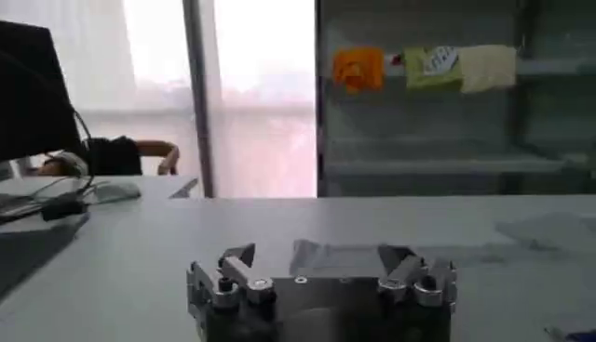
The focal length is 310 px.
Would a 14 cm slot accommodate the fabric at (358, 63) widthwise?
no
Checking: how far is the fabric at (358, 63) from my camera right now?
109.4 cm
